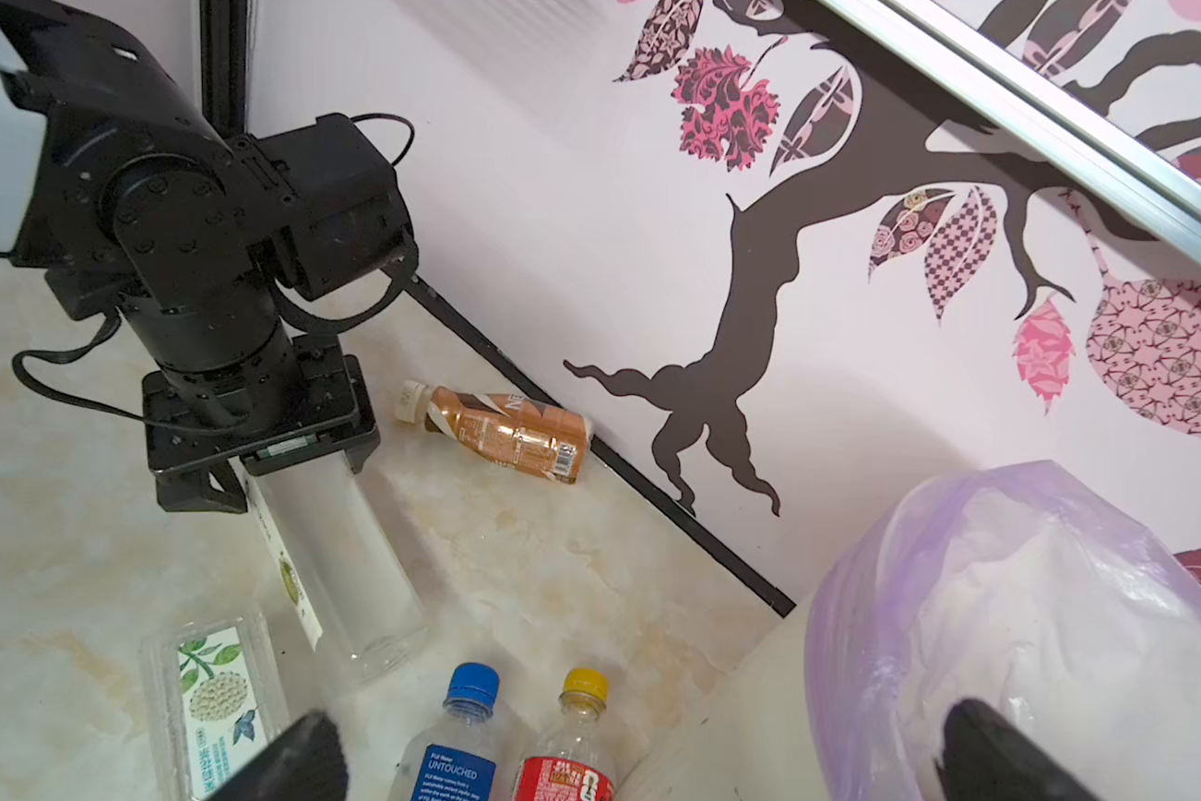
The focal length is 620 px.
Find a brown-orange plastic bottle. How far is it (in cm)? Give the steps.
Location: (533, 436)
Opposite edges: (399, 394), (585, 453)
Apparent size = √((585 - 399)² + (453 - 394)²) = 195 px
Real size ≈ 16.1 cm
Depth = focal length × real size / apparent size = 620 × 16.1 / 195 = 51.2 cm
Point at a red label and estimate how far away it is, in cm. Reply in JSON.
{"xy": [564, 790], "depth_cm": 35.2}
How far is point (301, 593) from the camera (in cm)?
39.5
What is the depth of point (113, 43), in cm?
22.2
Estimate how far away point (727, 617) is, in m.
0.553
